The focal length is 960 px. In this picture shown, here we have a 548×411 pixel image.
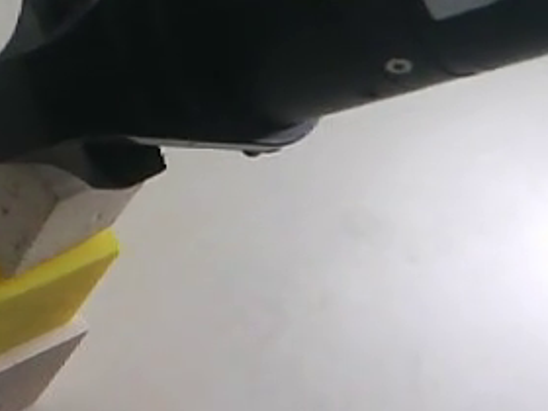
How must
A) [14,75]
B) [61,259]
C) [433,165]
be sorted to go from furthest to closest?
[433,165] → [61,259] → [14,75]

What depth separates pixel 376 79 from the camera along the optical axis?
22.2 cm

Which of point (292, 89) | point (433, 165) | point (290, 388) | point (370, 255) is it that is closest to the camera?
point (292, 89)

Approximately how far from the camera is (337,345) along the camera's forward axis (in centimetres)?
56.0

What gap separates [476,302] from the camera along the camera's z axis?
2.087 ft

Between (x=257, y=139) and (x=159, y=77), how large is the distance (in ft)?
0.101

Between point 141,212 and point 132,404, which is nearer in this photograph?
point 132,404

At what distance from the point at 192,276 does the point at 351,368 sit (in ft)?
0.344

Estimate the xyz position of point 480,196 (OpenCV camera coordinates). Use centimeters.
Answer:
(14.2, -0.6, 69.9)

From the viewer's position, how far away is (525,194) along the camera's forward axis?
72.5 cm

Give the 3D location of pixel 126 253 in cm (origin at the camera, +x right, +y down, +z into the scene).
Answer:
(-8.1, 2.6, 52.5)

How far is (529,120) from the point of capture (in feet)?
2.561

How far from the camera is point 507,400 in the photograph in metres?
0.600

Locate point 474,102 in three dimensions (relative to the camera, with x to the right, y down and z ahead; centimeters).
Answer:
(14.9, -7.7, 76.1)

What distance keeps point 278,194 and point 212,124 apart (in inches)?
14.44

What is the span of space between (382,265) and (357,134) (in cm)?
10.6

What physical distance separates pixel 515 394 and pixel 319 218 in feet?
0.517

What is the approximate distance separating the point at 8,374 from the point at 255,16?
0.704 feet

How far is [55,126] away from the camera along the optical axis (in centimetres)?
25.5

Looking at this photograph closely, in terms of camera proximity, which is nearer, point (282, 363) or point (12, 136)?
point (12, 136)

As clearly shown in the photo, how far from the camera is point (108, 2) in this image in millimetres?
239

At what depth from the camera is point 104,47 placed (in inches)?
9.49

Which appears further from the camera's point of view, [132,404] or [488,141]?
[488,141]
